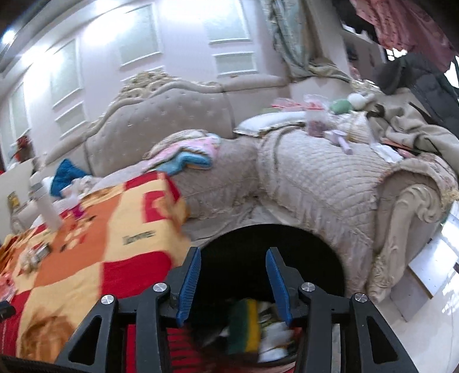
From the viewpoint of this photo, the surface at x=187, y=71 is 162.4 cm away.
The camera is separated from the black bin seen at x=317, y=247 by 21.9 cm.
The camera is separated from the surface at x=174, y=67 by 157.4 cm.
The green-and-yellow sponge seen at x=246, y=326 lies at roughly 22.5 cm from the camera.
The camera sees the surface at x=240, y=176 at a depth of 119.5 cm.
